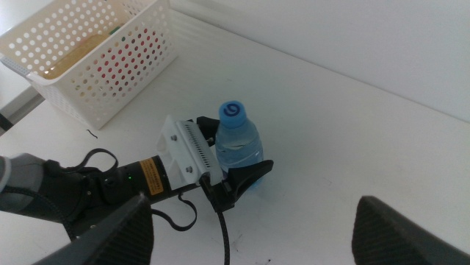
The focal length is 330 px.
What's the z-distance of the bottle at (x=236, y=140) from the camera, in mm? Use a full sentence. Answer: In camera coordinates, the bottle at (x=236, y=140) has a depth of 400 millimeters.
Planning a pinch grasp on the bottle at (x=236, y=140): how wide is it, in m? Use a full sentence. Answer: The true width of the bottle at (x=236, y=140) is 0.053 meters.
